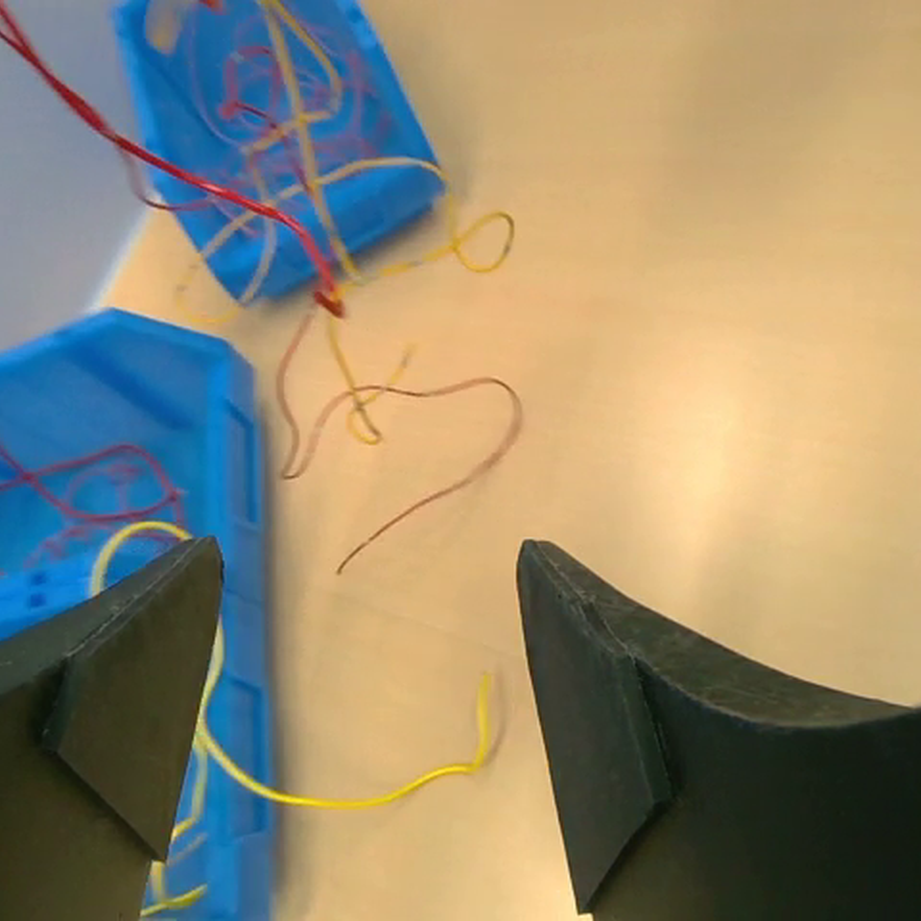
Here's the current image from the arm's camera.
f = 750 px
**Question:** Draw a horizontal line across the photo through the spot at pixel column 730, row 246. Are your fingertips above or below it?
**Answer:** below

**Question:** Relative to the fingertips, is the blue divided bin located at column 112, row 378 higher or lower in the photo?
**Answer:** higher

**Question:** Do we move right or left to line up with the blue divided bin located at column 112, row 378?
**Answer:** left

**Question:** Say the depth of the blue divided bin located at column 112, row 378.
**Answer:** ~0.432 m

